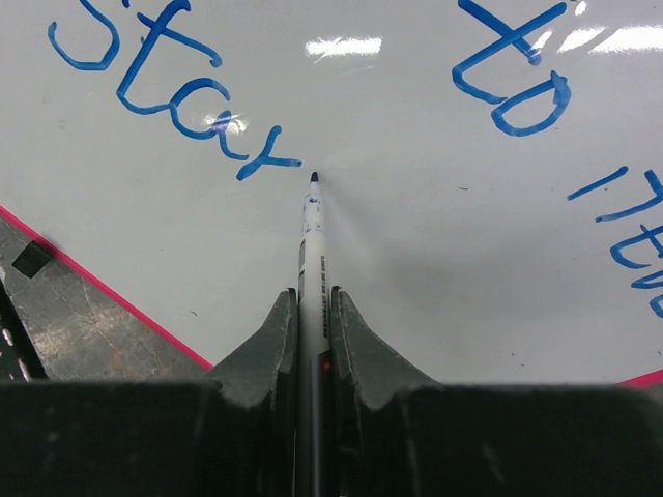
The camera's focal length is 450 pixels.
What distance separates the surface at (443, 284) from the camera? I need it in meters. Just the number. 0.199
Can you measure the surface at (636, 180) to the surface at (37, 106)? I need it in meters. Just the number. 0.241
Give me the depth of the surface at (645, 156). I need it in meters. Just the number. 0.151
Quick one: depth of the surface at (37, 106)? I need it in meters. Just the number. 0.194
